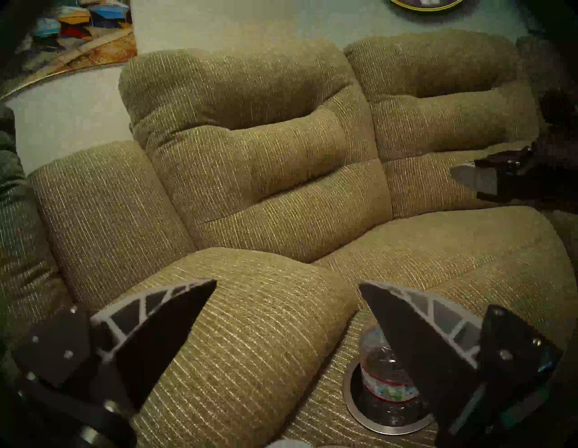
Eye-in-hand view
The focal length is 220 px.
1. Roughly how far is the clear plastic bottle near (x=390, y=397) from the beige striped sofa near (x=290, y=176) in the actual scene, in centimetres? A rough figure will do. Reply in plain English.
52 cm
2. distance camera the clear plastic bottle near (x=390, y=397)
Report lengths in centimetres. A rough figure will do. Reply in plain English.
Approximately 17 cm.
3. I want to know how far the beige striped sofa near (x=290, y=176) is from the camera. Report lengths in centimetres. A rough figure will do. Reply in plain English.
Roughly 60 cm from the viewpoint.
